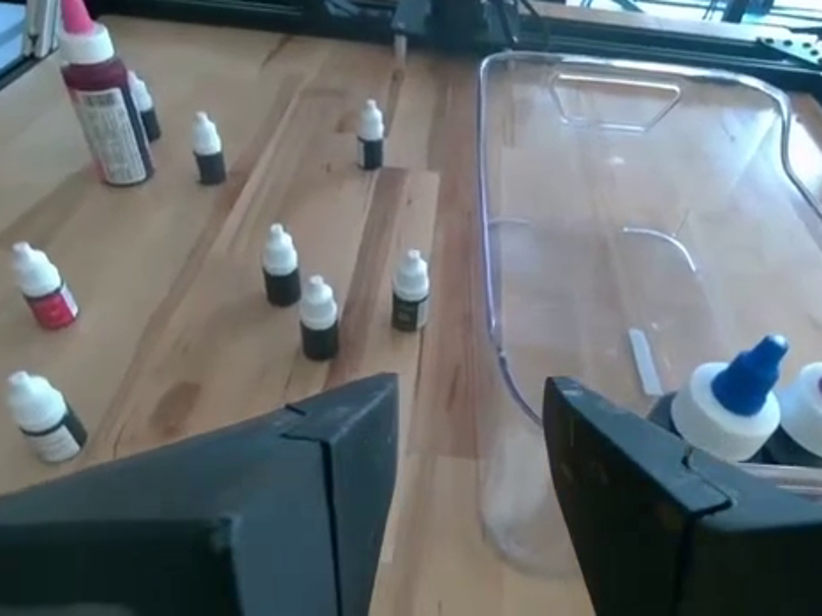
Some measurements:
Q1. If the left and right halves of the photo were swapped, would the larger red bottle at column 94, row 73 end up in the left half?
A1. No.

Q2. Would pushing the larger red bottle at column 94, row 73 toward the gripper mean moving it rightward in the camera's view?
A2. Yes.

